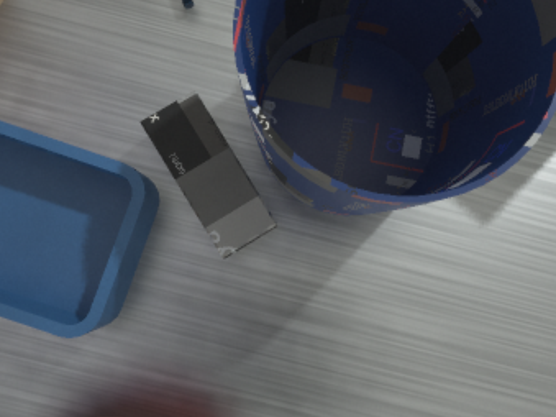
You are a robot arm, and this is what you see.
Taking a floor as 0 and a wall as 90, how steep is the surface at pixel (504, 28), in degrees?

88°

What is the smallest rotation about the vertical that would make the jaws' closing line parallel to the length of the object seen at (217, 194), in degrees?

59°

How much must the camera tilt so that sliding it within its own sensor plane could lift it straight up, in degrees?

85°

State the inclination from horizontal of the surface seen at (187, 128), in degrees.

0°

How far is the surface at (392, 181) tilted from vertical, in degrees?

90°

